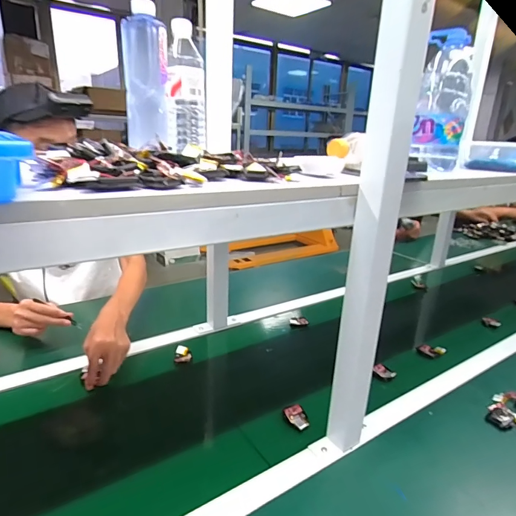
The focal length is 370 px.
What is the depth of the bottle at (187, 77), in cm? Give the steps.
Edge pixels: (177, 17), (181, 151)
Actual size ≈ 22.8 cm
Size in pixels = √((181 − 177)² + (151 − 17)²) = 134 px
Distance from the camera = focal length × actual size ÷ size in pixels = 370 × 22.8 ÷ 134 = 63.0 cm
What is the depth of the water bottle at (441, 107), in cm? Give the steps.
Edge pixels: (458, 27), (432, 169)
Actual size ≈ 27.6 cm
Size in pixels = √((458 − 432)² + (169 − 27)²) = 144 px
Distance from the camera = focal length × actual size ÷ size in pixels = 370 × 27.6 ÷ 144 = 70.9 cm
